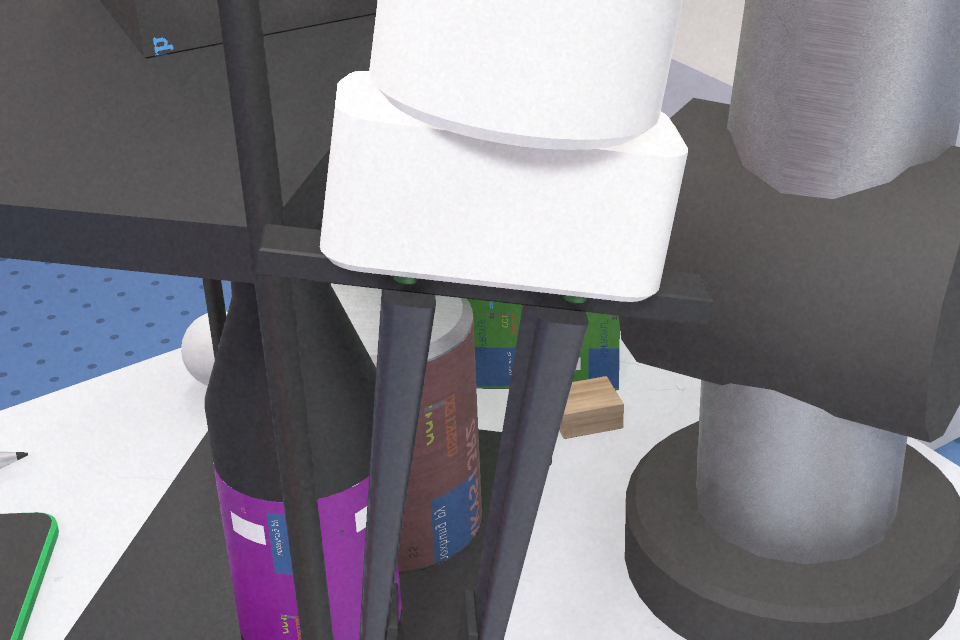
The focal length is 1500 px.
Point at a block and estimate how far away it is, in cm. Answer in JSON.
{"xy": [592, 408], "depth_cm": 72.9}
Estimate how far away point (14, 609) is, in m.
0.63
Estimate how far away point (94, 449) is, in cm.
74.1
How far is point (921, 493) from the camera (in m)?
0.63
